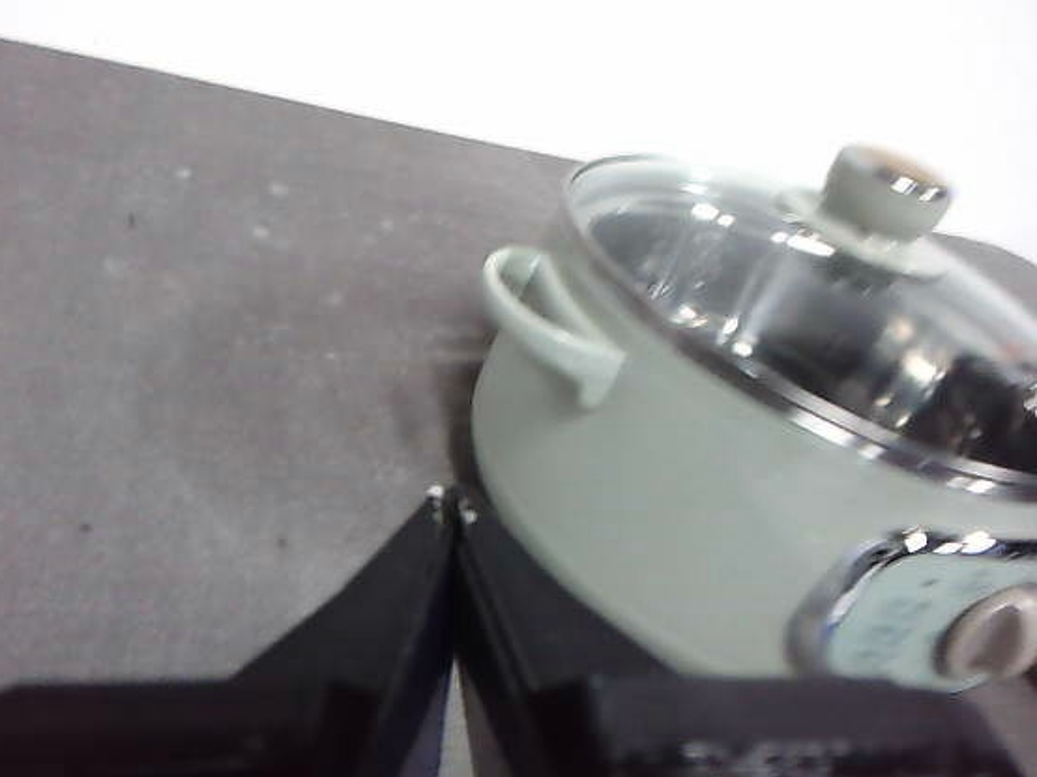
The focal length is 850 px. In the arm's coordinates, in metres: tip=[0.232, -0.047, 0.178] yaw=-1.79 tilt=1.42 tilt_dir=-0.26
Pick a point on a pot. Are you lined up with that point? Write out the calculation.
Pot: at (757, 401)
Going straight down, the gripper lands: below the image
Gap right in the image: about 0.107 m
Gap up in the image: about 0.120 m
Image right, in the arm's axes = (cos(yaw), sin(yaw)) = (cos(-1.79), sin(-1.79)) = (-0.217, -0.976)
Image up, in the arm's axes = (-sin(yaw), cos(yaw)) = (0.976, -0.217)
Move = gap right * image right + gap up * image up = 0.107 * (-0.217, -0.976) + 0.120 * (0.976, -0.217) = (0.094, -0.130) m
Target = tip + move = (0.232, -0.047) + (0.094, -0.130) = (0.326, -0.177) m
Length of the move = sqrt(0.094^2 + (-0.130)^2) = 0.160 m
Lined up (within 0.02 m)? 0.160 >= 0.02, so no
